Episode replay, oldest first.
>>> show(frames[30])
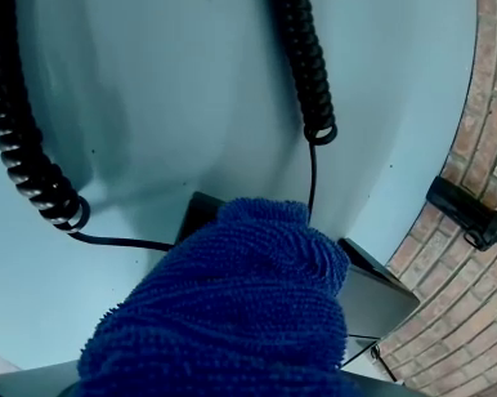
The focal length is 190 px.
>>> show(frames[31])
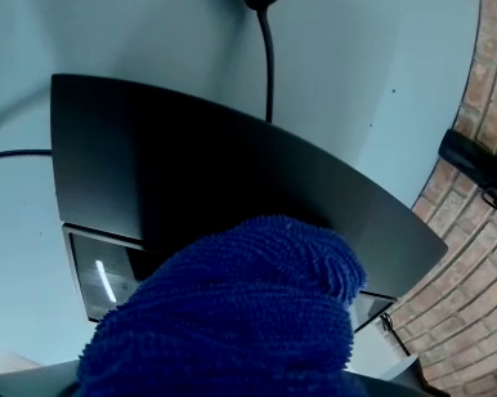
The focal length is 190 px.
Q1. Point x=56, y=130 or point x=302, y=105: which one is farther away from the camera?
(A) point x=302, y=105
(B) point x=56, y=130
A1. (A)

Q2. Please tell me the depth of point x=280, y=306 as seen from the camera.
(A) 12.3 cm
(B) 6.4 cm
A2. (B)

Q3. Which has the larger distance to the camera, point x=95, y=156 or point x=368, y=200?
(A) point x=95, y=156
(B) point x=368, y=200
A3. (B)

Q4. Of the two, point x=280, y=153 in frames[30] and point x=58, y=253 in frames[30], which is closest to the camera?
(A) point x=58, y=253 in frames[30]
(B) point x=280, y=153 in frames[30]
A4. (A)

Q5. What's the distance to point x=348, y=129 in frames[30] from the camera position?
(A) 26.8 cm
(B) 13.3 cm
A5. (B)

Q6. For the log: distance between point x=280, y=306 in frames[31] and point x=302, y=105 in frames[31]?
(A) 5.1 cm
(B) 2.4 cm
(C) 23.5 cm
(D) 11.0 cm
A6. (D)

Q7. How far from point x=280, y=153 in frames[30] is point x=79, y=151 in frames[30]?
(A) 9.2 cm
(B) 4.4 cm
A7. (A)

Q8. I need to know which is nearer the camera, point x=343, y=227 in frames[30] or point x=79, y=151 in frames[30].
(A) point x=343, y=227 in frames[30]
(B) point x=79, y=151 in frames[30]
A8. (B)

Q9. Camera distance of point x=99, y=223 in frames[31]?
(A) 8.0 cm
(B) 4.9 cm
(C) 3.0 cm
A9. (A)

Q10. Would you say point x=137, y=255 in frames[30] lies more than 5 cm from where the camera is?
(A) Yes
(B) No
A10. (A)

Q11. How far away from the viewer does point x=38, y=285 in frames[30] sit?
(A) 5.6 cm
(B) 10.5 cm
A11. (A)

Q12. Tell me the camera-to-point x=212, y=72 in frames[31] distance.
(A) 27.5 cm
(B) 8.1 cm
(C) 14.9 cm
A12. (B)

